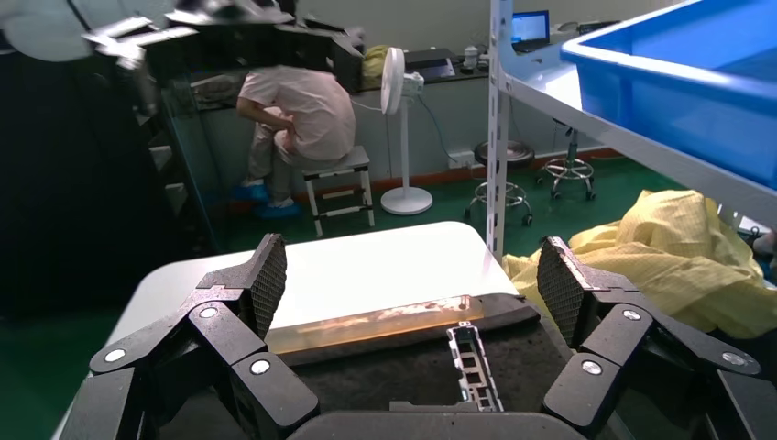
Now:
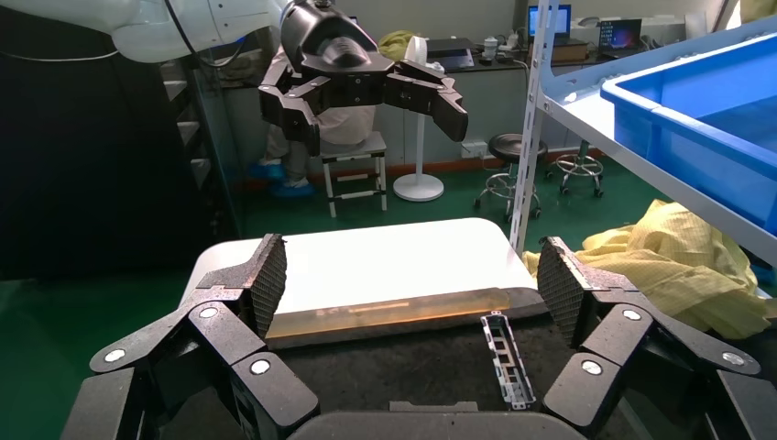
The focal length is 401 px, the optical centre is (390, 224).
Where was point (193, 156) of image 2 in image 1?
[169, 181]
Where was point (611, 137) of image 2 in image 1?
[578, 108]
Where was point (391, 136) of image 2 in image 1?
[375, 150]
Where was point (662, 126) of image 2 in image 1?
[632, 79]
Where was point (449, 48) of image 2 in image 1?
[428, 58]
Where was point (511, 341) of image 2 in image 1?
[482, 356]
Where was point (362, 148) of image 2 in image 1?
[345, 162]
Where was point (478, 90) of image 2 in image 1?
[460, 99]
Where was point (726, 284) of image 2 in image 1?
[728, 275]
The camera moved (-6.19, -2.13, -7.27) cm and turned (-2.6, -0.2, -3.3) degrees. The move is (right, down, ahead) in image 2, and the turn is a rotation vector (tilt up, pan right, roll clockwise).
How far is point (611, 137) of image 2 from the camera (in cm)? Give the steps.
Same point in image 1: (578, 108)
Lens distortion: small
Without the rotation = (578, 108) rotated by (2.6, 0.2, 3.3) degrees = (589, 99)
Shift in y = 99 - 137 = -38 px
Pixels from centre = 99 - 224 = -125 px
Depth = (focal length * move down - pixels from centre * move ahead) / shift = (401 * (-2.13) - (-125) * (-7.27)) / (-38) = (-854.13 - 908.75) / (-38) = -1762.88 / (-38) = 46.4 cm
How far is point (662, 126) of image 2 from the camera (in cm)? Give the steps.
Same point in image 1: (632, 79)
Lens distortion: small
Without the rotation = (632, 79) rotated by (2.6, 0.2, 3.3) degrees = (647, 72)
Shift in y = 72 - 126 = -54 px
Pixels from centre = 72 - 224 = -152 px
Depth = (focal length * move down - pixels from centre * move ahead) / shift = (401 * (-2.13) - (-152) * (-7.27)) / (-54) = (-854.13 - 1105.04) / (-54) = -1959.17 / (-54) = 36.3 cm
